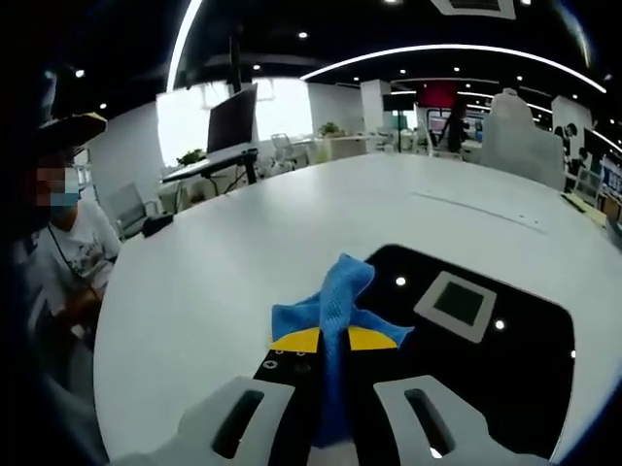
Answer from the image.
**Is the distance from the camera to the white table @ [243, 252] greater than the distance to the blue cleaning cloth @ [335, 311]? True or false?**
true

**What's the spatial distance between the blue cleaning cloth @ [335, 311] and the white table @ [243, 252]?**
approx. 7.0 inches

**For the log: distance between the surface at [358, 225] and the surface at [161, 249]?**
approx. 13.5 inches

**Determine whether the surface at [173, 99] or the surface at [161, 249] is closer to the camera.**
the surface at [161, 249]

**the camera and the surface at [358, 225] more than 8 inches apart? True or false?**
true

